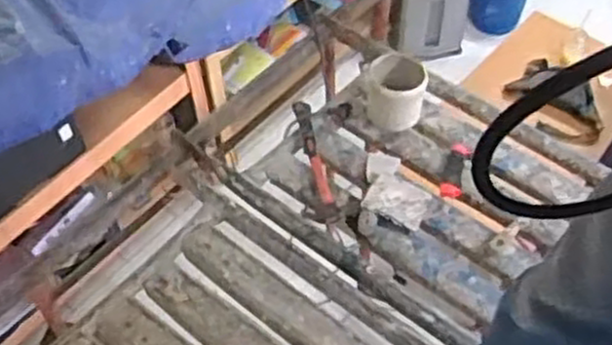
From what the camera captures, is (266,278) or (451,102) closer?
(266,278)

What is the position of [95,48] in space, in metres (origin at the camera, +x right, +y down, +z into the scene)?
(-0.685, -0.405, 2.544)

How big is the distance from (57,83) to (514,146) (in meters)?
1.494

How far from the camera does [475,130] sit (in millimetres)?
1516

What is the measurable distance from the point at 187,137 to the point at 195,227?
0.196m

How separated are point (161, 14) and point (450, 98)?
1.501 metres

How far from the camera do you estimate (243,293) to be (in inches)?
51.06

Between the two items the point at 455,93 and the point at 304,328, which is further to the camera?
the point at 455,93

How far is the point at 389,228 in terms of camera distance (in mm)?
1362

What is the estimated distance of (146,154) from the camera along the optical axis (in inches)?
115.06

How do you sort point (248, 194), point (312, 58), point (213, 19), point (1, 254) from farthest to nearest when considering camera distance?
point (213, 19), point (1, 254), point (312, 58), point (248, 194)

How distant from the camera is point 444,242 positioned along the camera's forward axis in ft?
4.384

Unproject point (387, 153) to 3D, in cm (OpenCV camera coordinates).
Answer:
(15.3, -3.5, 145.1)

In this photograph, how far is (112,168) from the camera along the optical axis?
113.32 inches

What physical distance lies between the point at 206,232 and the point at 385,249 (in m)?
0.317

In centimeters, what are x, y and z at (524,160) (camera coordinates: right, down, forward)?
(40.6, -2.2, 143.3)

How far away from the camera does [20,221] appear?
254.6 cm

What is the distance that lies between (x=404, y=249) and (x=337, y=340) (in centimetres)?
20.8

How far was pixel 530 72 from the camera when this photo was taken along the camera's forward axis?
269.3cm

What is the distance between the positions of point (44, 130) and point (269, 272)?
1298 millimetres

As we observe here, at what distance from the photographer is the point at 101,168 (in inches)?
108.63

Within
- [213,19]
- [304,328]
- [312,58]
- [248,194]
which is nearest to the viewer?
[304,328]

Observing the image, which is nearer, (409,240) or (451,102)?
(409,240)
